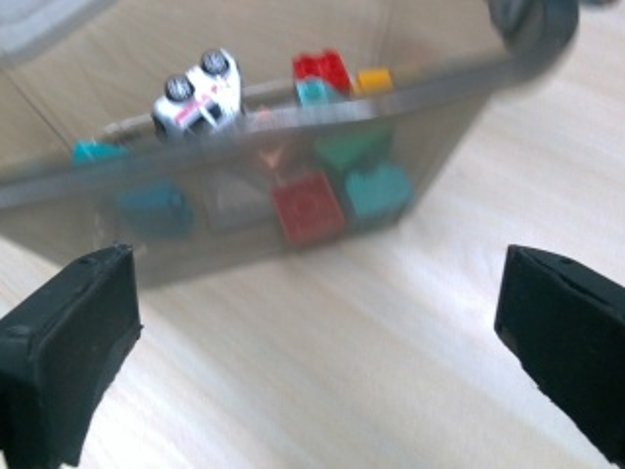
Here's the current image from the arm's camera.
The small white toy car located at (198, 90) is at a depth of 24 centimeters.
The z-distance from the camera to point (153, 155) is 12 centimeters.
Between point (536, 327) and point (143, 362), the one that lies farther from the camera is point (143, 362).
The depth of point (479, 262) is 24 centimeters.
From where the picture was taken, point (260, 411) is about 21 centimeters away.
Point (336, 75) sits 27 centimeters from the camera.
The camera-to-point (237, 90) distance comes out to 25 centimeters.
